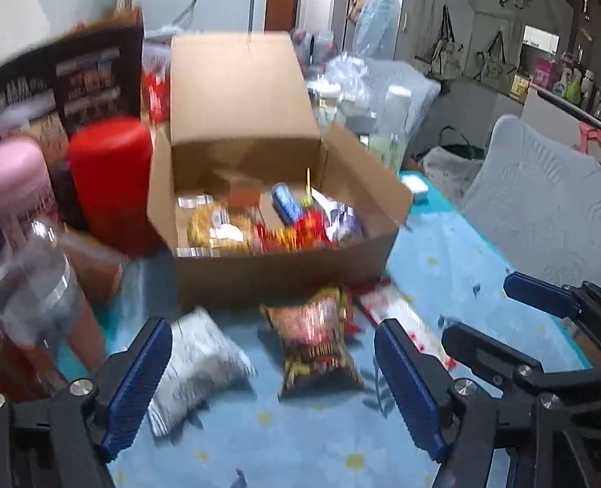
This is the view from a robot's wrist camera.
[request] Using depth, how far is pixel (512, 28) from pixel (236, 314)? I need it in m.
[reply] ~2.972 m
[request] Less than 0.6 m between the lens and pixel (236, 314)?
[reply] yes
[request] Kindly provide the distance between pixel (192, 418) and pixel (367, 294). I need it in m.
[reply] ~0.227 m
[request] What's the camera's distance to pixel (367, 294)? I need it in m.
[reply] ~0.365 m
